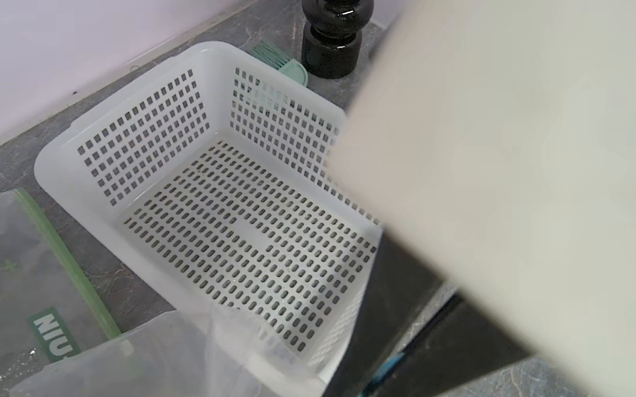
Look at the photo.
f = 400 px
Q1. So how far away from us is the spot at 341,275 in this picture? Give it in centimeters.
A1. The depth is 45.3 cm.

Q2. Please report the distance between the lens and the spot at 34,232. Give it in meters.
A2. It's roughly 0.405 m from the lens.

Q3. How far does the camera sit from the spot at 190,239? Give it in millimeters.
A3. The spot at 190,239 sits about 457 mm away.

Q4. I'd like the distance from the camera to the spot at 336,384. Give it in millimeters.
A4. The spot at 336,384 sits about 102 mm away.

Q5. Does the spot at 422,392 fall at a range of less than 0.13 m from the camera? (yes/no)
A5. yes

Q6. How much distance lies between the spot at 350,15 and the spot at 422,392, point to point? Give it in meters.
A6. About 0.563 m.

